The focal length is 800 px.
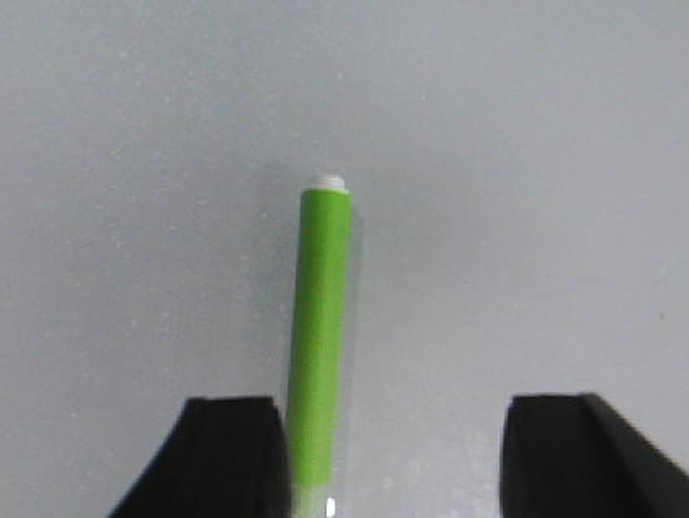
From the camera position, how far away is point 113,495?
265 millimetres

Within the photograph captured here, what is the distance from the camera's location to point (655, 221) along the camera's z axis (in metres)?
0.268

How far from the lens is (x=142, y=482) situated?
0.095 meters

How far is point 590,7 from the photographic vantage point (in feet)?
0.907

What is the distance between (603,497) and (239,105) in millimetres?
211

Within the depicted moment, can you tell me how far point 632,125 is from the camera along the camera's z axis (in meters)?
0.271

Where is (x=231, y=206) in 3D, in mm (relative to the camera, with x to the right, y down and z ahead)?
(-38, -18, 273)

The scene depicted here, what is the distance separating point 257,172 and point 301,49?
1.79 inches

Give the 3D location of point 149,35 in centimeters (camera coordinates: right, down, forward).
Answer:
(-6.7, -7.7, 27.9)

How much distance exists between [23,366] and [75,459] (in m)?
0.035

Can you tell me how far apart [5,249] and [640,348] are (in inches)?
8.39

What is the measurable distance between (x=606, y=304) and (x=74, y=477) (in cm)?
18.2

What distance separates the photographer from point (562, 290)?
10.49 inches

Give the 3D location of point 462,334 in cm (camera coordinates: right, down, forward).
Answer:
(3.9, 2.5, 26.6)

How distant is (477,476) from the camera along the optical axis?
0.261 m

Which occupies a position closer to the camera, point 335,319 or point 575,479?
point 575,479

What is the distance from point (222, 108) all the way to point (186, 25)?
0.032 m

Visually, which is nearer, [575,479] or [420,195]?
[575,479]

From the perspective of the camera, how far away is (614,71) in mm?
274

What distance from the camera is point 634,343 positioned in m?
0.264
